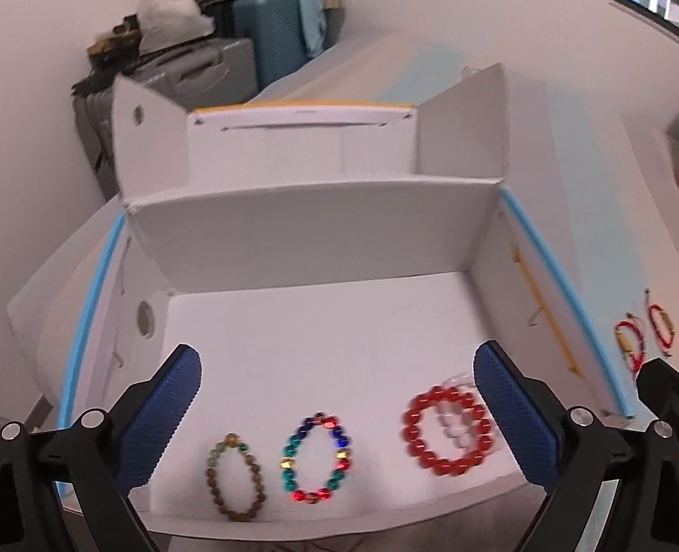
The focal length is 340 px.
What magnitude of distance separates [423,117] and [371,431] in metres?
0.419

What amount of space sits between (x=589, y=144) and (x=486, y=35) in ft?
1.842

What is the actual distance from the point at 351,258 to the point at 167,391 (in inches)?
9.92

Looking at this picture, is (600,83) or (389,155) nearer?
(389,155)

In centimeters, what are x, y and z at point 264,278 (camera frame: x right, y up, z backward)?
(-7.3, -0.3, -33.0)

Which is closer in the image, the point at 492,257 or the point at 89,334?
the point at 89,334

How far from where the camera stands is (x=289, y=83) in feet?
2.563

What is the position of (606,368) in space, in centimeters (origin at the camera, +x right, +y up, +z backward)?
(17.3, -6.3, -16.5)

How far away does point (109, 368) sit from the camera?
0.194m

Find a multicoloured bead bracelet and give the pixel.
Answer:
[316,458]

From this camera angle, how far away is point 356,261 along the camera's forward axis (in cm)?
32.9

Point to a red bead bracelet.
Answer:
(446,432)

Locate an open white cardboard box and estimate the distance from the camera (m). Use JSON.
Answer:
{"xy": [316, 230], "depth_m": 0.293}

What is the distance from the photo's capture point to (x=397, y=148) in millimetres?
482

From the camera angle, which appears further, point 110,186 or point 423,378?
point 110,186

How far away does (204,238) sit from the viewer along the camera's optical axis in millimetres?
280

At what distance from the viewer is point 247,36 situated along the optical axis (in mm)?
746

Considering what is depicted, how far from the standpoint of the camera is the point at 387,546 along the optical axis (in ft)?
0.648

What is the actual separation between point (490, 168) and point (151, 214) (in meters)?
0.312

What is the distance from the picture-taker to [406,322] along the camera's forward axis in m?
0.322

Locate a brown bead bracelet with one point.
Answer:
(235,477)
